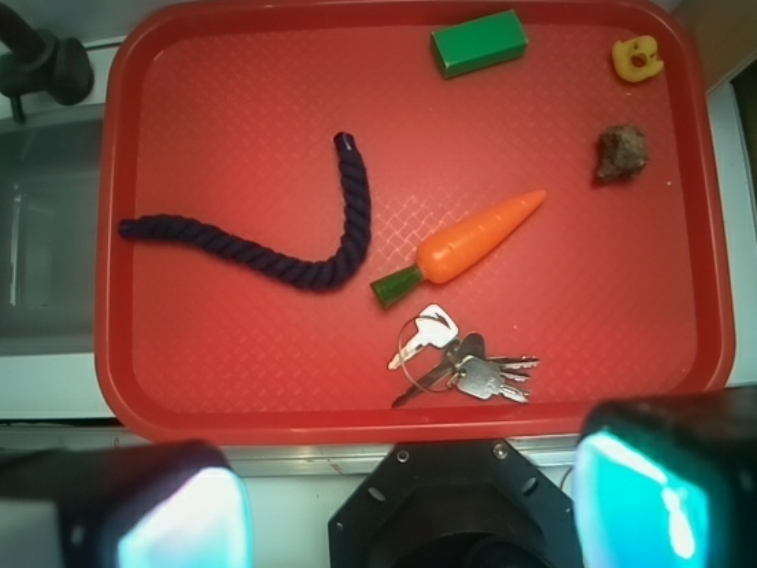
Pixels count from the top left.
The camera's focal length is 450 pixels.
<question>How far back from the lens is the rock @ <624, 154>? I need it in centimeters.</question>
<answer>Looks like 28.6 centimeters.</answer>
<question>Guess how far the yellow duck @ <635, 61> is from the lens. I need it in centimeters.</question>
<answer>29.7 centimeters.</answer>
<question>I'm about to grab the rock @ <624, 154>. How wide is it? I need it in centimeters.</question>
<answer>Close to 3.2 centimeters.</answer>
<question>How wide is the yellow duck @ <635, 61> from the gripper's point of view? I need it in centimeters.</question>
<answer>Something like 3.0 centimeters.</answer>
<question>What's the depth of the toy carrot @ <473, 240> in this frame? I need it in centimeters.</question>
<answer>The toy carrot @ <473, 240> sits about 28.3 centimeters away.</answer>
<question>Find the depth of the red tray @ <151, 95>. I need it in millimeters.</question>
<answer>Estimated at 312 millimeters.</answer>
